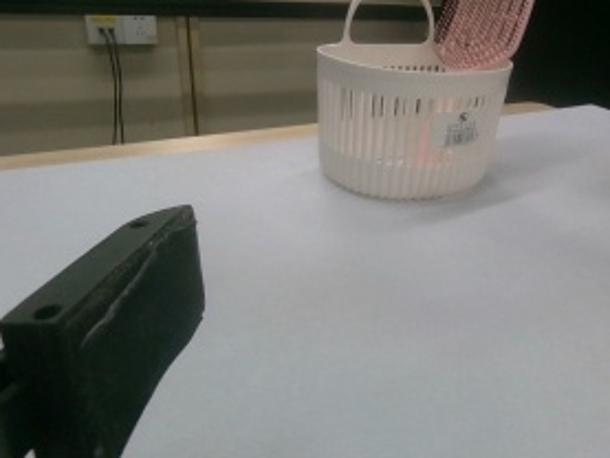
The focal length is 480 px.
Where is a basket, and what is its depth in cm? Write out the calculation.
Pixel: (408, 113)
Opposite edges: (317, 71), (498, 112)
Apparent size = sqrt((498 - 317)**2 + (112 - 71)**2) = 186 px
True size ~ 13.9 cm
Distance = focal length * true size / apparent size = 480 * 13.9 / 186 = 35.9 cm
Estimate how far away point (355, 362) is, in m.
0.22
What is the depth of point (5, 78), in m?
1.19
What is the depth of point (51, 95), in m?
1.26
